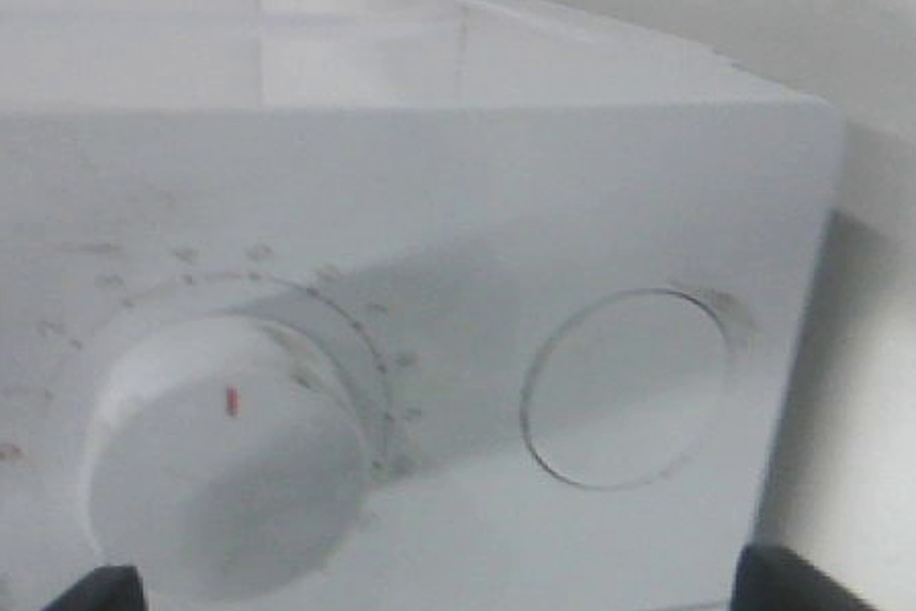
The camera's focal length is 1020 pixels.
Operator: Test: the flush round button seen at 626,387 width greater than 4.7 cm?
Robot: no
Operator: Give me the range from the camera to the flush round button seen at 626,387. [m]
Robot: 0.157
